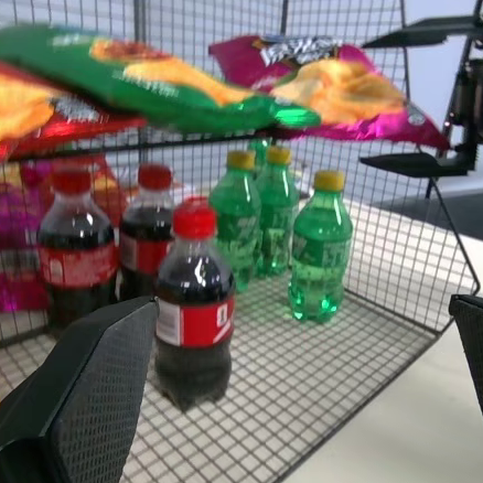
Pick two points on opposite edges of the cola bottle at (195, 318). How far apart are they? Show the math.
Real size ≈ 15.6 cm
Opposite edges: (195, 200), (195, 404)
Apparent size = 404 - 200 = 204 px
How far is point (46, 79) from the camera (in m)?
0.201
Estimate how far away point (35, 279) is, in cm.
42.5
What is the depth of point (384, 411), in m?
0.355
